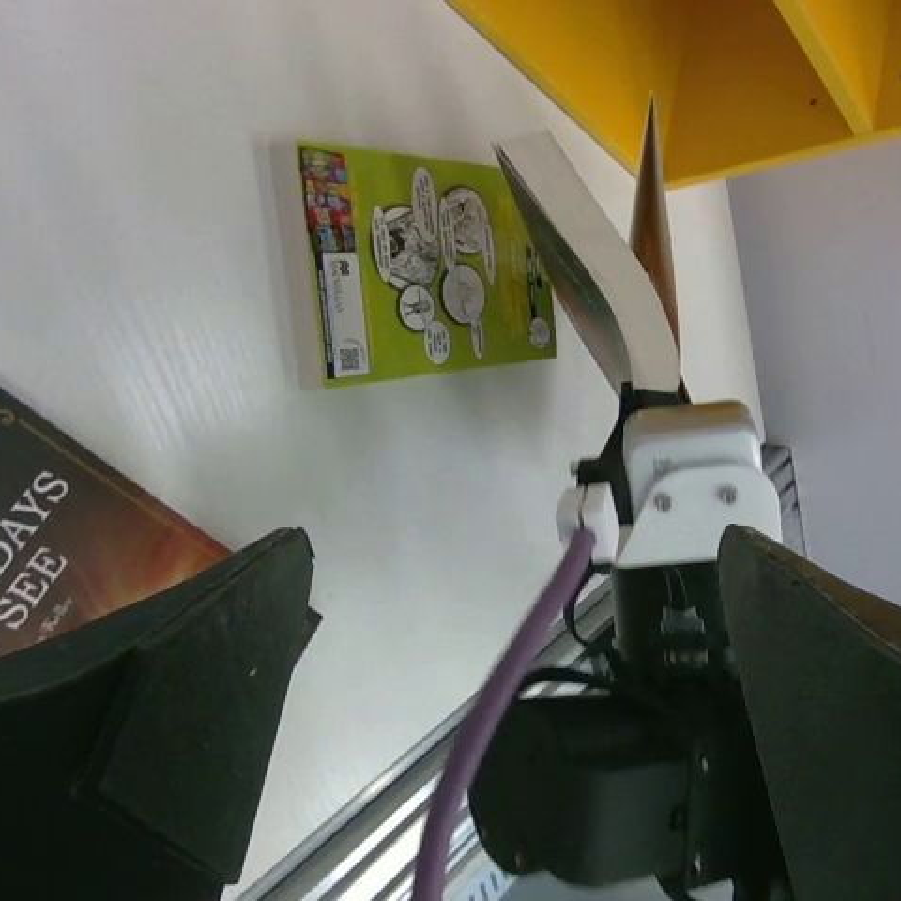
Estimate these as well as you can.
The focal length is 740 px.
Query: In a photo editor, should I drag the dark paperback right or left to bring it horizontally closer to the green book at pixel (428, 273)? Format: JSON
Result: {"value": "right"}
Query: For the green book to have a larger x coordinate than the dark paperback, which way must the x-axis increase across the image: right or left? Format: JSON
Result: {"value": "right"}
